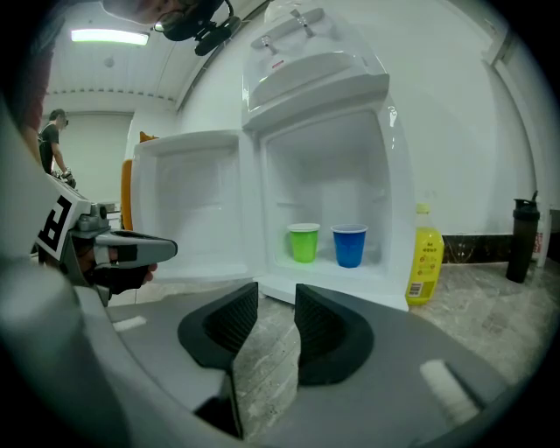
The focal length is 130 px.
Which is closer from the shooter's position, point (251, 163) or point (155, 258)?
point (155, 258)

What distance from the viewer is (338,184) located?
0.33m

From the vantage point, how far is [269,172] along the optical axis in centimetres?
27.4

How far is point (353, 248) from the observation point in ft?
0.69

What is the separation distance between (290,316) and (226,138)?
38.5 centimetres

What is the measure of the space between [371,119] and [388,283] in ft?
0.87

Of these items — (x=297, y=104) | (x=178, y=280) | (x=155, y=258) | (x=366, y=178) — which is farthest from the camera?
(x=366, y=178)

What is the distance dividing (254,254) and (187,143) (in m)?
0.29

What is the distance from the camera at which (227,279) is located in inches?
10.37

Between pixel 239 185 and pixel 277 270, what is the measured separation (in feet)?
0.67

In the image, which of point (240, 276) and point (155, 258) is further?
point (240, 276)

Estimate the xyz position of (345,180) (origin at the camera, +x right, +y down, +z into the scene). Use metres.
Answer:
(0.180, -0.101, 0.319)

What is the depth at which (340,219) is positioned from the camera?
13.10 inches

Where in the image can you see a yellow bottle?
(426, 255)

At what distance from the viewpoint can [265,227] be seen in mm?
281

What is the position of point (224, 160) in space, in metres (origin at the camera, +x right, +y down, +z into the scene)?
(-0.122, -0.137, 0.283)

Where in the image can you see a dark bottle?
(523, 228)

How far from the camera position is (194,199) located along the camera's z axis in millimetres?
271

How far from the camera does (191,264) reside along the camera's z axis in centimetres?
27.2
